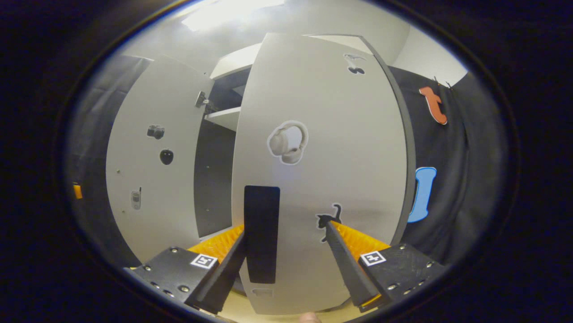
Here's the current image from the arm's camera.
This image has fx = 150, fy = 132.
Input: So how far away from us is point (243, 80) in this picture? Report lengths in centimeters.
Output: Approximately 39.6 centimeters.
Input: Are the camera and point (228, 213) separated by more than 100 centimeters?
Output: no
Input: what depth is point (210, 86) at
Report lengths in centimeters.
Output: It's roughly 35.4 centimeters from the lens.
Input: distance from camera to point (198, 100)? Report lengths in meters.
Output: Roughly 0.324 meters.
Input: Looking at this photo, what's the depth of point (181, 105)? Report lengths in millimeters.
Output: I'd say 276 millimeters.
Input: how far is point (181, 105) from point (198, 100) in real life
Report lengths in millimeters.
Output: It comes to 63 millimeters.
